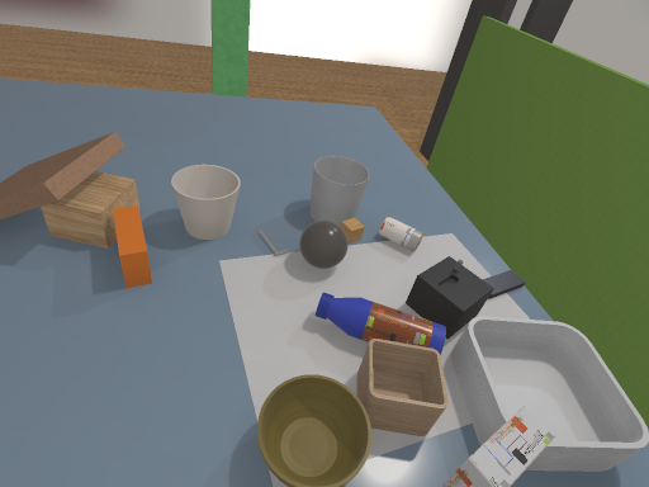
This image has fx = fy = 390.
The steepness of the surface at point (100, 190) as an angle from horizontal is 0°.
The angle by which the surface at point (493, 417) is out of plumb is 0°.
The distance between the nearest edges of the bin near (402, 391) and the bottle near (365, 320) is 1.2 centimeters.
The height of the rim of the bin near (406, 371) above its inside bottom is 5.2 centimeters.
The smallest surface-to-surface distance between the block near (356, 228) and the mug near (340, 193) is 0.7 centimeters.
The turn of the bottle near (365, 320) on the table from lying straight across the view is 17°.
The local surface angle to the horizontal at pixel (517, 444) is 0°.
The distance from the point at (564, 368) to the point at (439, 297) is 17.6 centimeters.
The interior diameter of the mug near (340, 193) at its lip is 8.3 centimeters.
